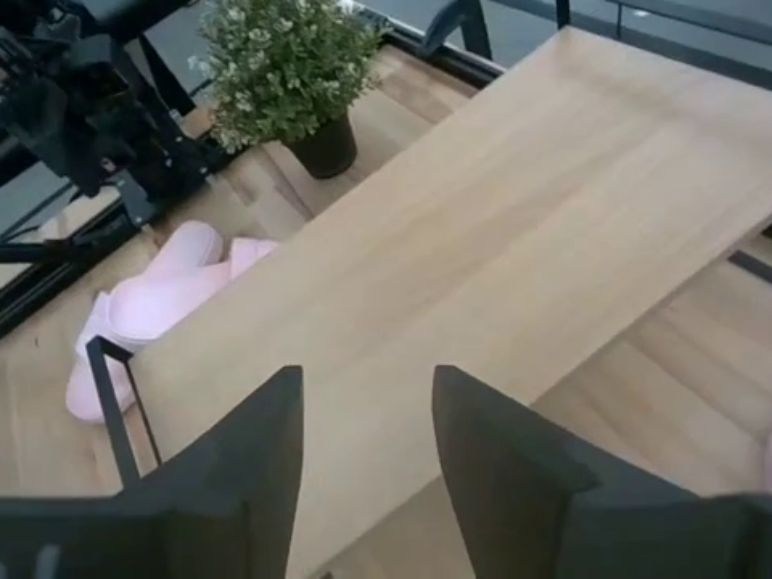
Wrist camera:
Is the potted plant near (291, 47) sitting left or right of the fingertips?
Left.
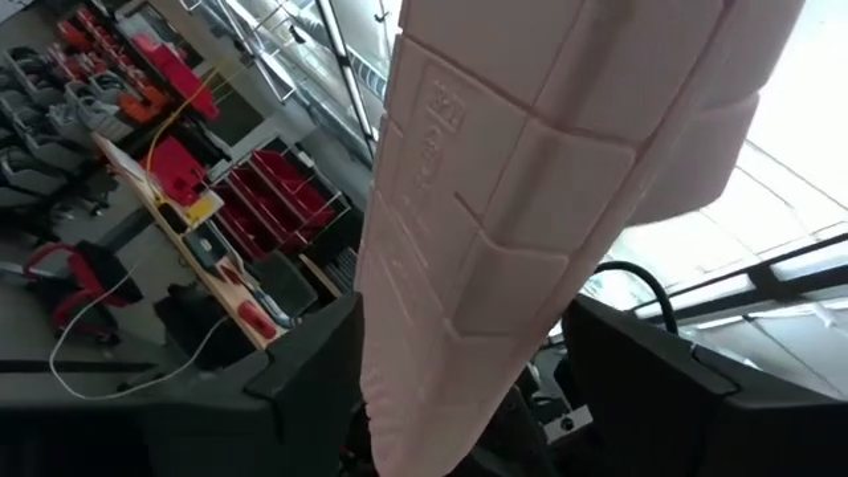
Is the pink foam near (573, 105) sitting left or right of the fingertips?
Right.
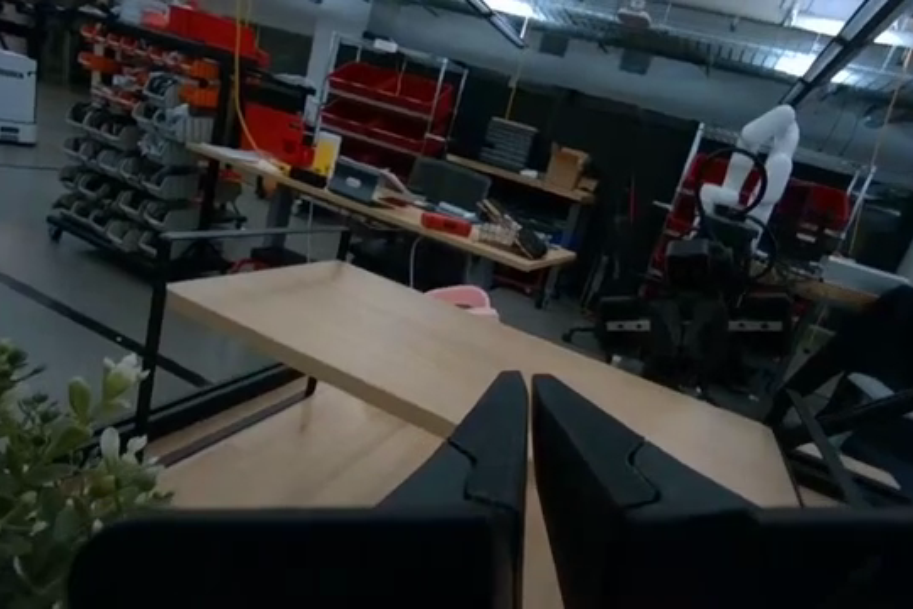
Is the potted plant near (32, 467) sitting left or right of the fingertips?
Left.
